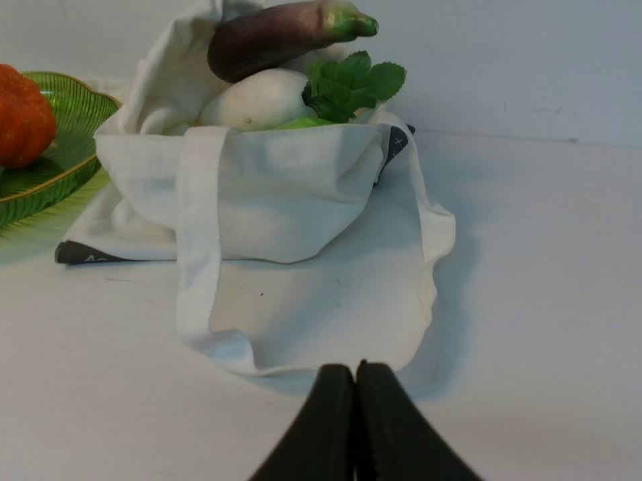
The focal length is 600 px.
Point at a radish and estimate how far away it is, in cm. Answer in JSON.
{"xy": [261, 102], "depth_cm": 44.9}
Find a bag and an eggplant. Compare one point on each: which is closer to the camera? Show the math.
Bag: at (249, 204), depth ≈ 37.8 cm
Eggplant: at (267, 37), depth ≈ 41.9 cm
Depths: 37.8 < 41.9
Closer to the camera: bag
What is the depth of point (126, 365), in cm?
32.4
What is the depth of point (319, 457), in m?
0.082
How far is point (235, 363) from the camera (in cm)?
32.2
